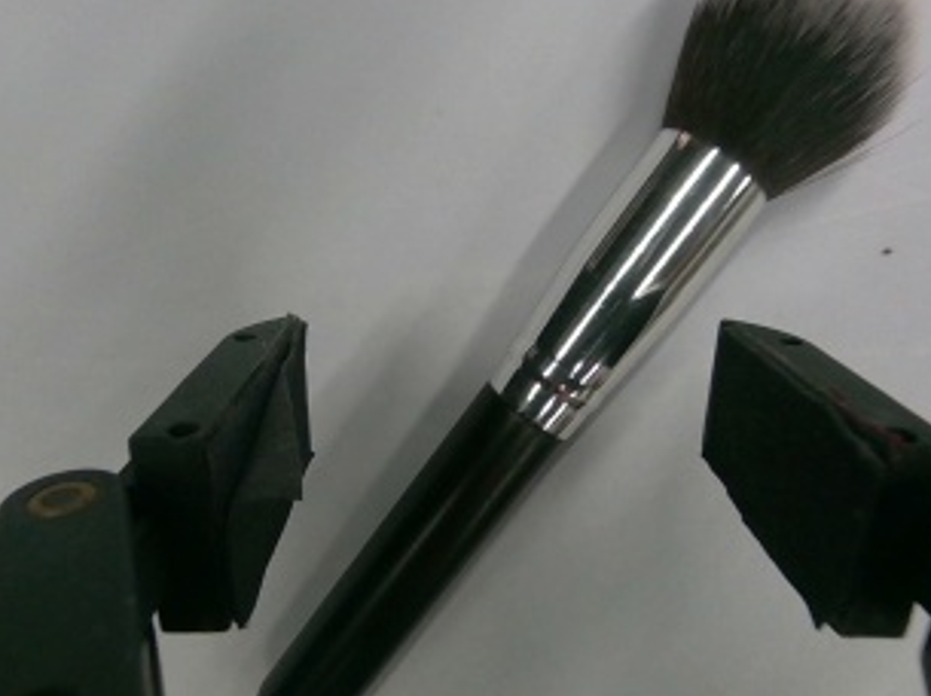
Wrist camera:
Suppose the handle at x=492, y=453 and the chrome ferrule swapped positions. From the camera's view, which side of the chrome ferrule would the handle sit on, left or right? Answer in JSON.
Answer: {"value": "right"}
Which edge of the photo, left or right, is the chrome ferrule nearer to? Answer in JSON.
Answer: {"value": "right"}
